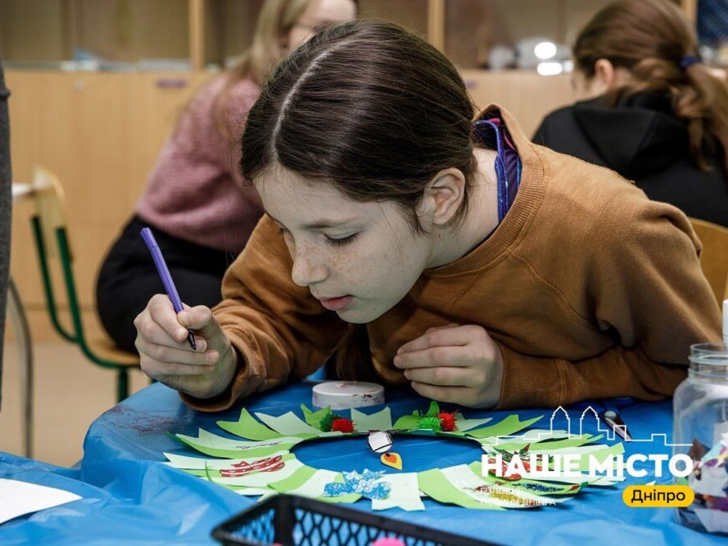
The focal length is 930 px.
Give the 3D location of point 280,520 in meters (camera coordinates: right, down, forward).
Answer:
(-0.05, 0.16, 0.60)

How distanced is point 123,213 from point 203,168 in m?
1.83

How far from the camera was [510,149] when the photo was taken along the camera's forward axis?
112cm

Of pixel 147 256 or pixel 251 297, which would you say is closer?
pixel 251 297

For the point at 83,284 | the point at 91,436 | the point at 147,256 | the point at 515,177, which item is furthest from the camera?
the point at 83,284

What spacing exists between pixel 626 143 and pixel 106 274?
1.19 metres

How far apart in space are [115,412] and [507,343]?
18.0 inches

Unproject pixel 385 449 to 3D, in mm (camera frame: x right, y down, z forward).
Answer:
(20, 164, 869)

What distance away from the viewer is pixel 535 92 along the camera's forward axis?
11.9 ft

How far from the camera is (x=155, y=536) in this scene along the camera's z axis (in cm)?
67

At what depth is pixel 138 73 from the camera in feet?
12.2

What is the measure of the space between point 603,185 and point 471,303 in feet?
0.65

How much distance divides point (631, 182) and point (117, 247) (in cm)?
143

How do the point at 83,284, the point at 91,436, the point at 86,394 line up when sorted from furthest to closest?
the point at 83,284
the point at 86,394
the point at 91,436

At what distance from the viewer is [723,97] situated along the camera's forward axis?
6.37 feet

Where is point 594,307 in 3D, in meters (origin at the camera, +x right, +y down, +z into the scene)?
(0.27, 0.04, 1.08)

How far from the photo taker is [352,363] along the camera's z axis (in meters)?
1.24

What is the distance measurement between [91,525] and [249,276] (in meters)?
0.54

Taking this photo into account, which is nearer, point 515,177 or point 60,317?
point 515,177

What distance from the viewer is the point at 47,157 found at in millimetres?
3826

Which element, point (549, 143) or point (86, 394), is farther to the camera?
point (86, 394)

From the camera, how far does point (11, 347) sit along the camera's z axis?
12.6ft

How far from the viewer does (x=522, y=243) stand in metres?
1.03
